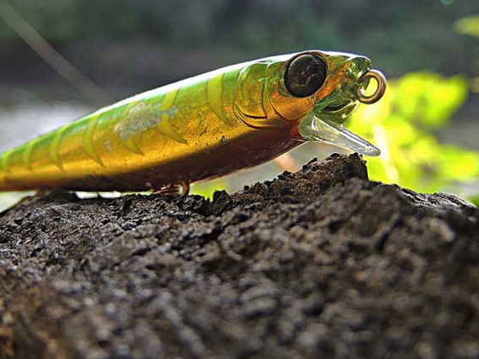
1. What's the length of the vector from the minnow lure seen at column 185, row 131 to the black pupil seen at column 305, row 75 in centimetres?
2.4 centimeters.
